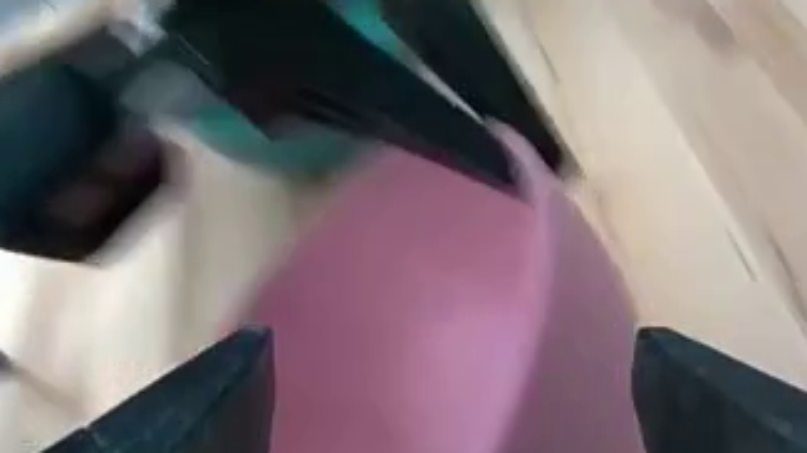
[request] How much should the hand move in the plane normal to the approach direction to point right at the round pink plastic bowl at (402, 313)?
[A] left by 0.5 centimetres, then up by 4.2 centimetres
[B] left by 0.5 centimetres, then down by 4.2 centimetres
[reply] [B]
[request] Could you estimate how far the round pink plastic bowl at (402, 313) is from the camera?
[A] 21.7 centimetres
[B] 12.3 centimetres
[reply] [A]
